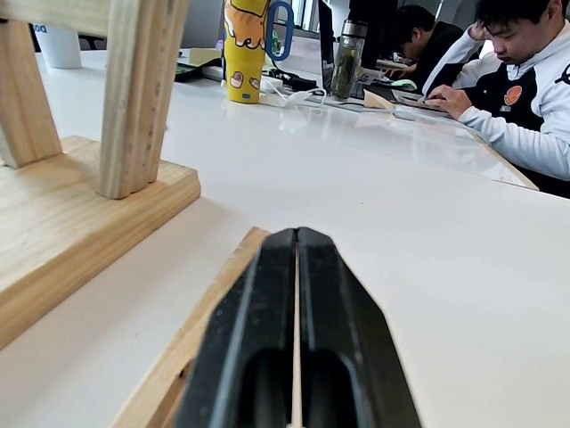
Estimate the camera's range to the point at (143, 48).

Approximately 0.141 metres

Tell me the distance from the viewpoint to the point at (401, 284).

Approximately 0.188 metres

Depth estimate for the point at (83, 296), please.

Approximately 0.145 metres

